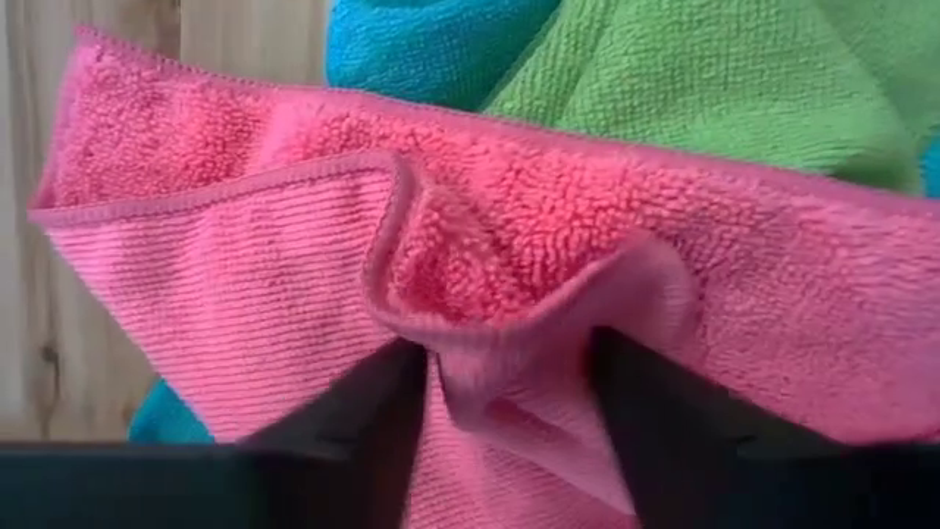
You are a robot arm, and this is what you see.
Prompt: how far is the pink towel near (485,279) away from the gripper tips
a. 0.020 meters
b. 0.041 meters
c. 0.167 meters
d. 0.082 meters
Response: a

